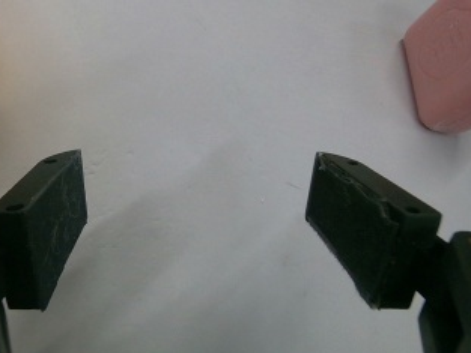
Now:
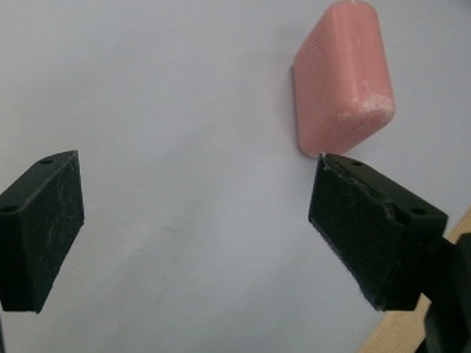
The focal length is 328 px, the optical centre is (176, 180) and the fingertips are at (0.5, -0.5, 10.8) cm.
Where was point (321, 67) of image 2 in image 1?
[466, 27]
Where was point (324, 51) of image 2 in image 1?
out of view
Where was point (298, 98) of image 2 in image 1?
[418, 68]
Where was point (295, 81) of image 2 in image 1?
[409, 53]
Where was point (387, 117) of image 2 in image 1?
out of view
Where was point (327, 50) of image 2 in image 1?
out of view
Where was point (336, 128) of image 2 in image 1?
out of view
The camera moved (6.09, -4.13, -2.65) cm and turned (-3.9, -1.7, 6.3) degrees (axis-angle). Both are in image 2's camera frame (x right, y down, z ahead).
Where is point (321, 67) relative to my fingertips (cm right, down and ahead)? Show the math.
In image 1: (466, 27)
Lens distortion: small
Corrected for the turn = (466, 27) rotated by (3.9, 1.7, -6.3) degrees = (475, -40)
Parallax in x = 475 - 321 = 154 px
Pixels from centre = 475 - 176 = 299 px
Depth = (focal length * move right - pixels from centre * move ahead) / parallax = (328 * 6.09 - 299 * (-2.65)) / 154 = (1997.52 - (-792.35)) / 154 = 2789.87 / 154 = 18.1 cm
Right of the camera = (x - centre x) * depth / focal length = (321 - 176) * 18.1 / 328 = 8.0 cm
Down from the camera = (y - centre y) * depth / focal length = (67 - 180) * 18.1 / 328 = -6.2 cm
From the fingertips = (right, down, depth) - fingertips = (8.0, -6.2, 18.1) - (0.5, -0.5, 10.8) = (7.5, -5.7, 7.3) cm
Is that point where the fingertips would close? no
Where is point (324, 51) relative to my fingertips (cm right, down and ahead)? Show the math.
In image 1: out of view, so can't triangulate
Depth by eye: about 18.0 cm
Right of the camera = (x - centre x) * depth / focal length = (324 - 176) * 18.0 / 328 = 8.1 cm
Down from the camera = (y - centre y) * depth / focal length = (51 - 180) * 18.0 / 328 = -7.1 cm
From the fingertips = (right, down, depth) - fingertips = (8.1, -7.1, 18.0) - (0.5, -0.5, 10.8) = (7.6, -6.6, 7.2) cm
Is that point where the fingertips would close? no
